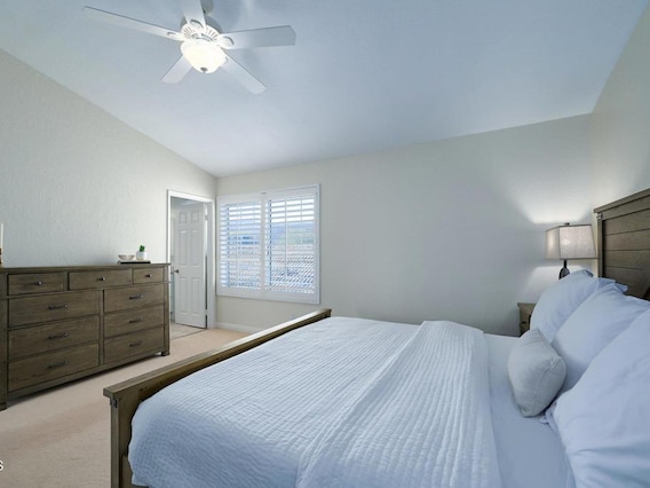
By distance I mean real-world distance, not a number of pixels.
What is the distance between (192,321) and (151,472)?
420 cm

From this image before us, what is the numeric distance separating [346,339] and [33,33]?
354cm

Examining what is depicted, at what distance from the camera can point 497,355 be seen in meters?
1.75

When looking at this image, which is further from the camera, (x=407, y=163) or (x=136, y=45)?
(x=407, y=163)

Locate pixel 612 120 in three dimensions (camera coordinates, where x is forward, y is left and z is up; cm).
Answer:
(237, -219, 94)

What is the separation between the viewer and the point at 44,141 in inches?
118

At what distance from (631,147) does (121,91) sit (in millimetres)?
4363

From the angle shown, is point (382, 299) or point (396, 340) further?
point (382, 299)

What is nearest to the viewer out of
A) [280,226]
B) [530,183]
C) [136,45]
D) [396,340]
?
[396,340]

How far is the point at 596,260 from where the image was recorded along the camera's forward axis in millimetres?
2649

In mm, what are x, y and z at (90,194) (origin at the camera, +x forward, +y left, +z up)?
(3367, 2600, 553)

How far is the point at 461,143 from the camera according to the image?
326 cm

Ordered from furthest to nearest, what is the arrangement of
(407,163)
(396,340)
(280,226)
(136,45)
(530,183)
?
(280,226)
(407,163)
(530,183)
(136,45)
(396,340)

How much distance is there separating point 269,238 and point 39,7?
303 centimetres

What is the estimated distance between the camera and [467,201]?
323 centimetres

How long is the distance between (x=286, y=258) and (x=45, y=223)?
8.52ft

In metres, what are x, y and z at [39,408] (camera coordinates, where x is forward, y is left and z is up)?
(2.40, 2.27, -1.30)

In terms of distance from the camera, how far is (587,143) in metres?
2.81

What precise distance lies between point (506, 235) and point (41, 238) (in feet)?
15.1

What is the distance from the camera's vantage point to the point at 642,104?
196cm

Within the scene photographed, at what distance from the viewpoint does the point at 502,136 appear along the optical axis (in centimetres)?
309

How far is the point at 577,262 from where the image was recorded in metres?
2.84

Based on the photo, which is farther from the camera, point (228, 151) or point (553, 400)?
point (228, 151)
